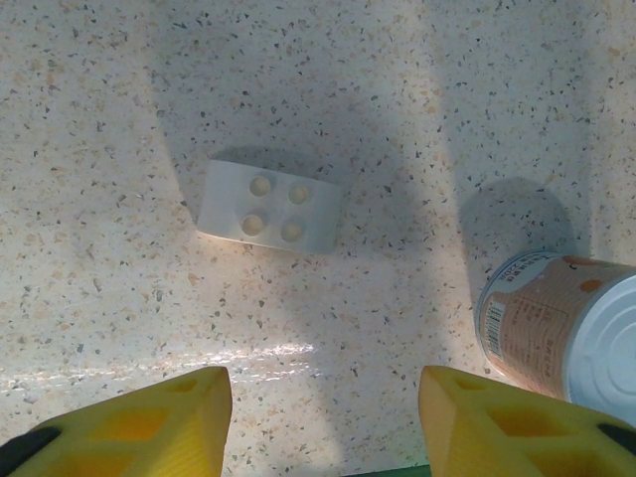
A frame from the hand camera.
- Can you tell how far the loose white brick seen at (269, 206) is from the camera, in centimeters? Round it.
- I'd estimate 16 cm.
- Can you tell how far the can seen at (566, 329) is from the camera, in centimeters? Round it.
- I'd estimate 15 cm.
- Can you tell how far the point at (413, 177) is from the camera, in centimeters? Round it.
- I'd estimate 19 cm.
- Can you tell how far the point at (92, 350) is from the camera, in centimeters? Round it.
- I'd estimate 17 cm.
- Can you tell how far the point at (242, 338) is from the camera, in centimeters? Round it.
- I'd estimate 19 cm.
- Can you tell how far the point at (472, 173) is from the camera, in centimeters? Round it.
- I'd estimate 20 cm.
